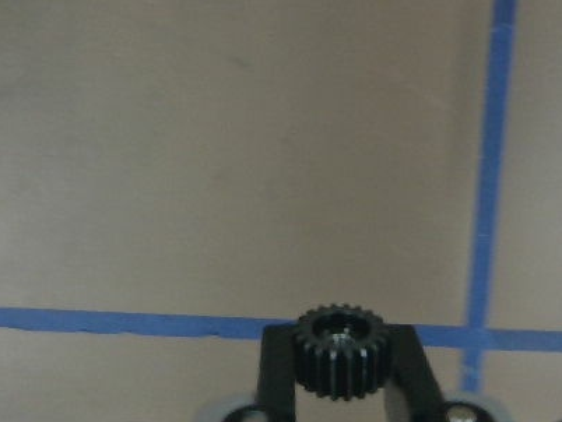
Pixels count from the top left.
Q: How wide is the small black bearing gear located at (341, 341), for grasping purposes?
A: 2.0 cm
